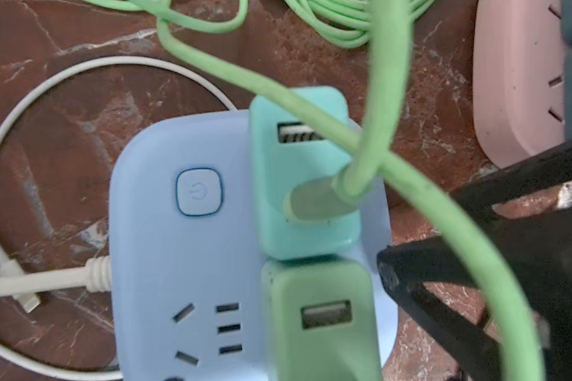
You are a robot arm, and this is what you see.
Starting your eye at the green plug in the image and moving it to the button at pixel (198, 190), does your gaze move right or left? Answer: Left
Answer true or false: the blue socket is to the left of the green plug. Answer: True
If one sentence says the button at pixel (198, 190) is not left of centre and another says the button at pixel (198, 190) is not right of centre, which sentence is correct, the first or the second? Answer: The second
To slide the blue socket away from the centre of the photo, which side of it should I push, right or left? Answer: Right
